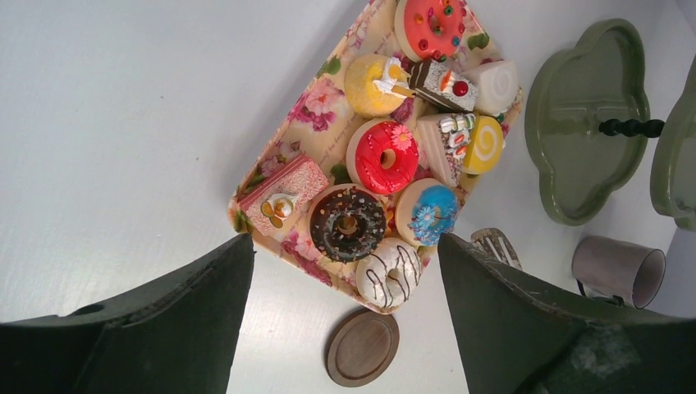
> When the mauve mug is pulled away from the chocolate donut at [346, 211], which side of the mauve mug goes first, left or right?
right
> If objects are stored in an array ordered by image column, with index 0 at the left, which gets index 0: the mauve mug or the blue donut at [436, 207]?
the blue donut
> Leaving out the nearer of the red donut at [382, 148] and the mauve mug to the camera, is the mauve mug the one left?
yes
> Using the usual image convention with the origin at the top-left corner, which has a smaller row index: the red donut at [382, 148] or the chocolate donut at [346, 211]?
the red donut
